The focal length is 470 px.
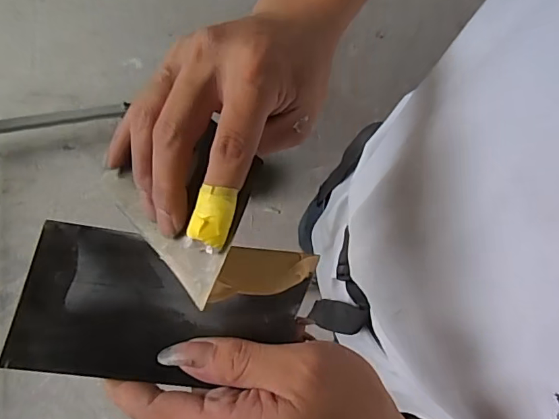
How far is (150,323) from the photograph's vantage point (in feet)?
0.787

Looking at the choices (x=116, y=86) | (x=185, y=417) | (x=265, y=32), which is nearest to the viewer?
(x=185, y=417)

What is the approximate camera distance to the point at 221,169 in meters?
0.218

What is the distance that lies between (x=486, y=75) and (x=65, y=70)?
158.8cm

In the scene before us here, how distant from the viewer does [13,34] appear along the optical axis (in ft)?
4.972

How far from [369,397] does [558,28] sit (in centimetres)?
19.9

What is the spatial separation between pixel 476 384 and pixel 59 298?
255mm

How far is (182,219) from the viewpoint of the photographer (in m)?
0.238

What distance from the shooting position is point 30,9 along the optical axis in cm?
162.4

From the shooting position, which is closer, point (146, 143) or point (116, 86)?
point (146, 143)

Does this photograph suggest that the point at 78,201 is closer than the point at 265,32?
No

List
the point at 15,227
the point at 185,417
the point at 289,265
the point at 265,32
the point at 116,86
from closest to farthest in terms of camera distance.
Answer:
the point at 185,417 < the point at 265,32 < the point at 289,265 < the point at 15,227 < the point at 116,86

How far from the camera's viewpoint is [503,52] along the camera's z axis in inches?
10.12

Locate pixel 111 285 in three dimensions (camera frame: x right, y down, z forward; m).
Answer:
(-0.086, 0.039, 0.243)

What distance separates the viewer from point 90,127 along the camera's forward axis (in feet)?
4.669

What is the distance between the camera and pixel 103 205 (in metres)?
1.493

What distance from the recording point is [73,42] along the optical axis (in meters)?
1.592

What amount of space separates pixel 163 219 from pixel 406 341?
0.759ft

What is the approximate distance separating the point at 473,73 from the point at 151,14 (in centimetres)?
165.5

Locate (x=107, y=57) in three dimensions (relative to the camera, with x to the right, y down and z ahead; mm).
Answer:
(-589, -521, 1618)

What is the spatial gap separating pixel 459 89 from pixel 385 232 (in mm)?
115

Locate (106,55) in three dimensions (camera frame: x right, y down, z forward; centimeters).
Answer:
(-59.2, -52.9, 162.0)
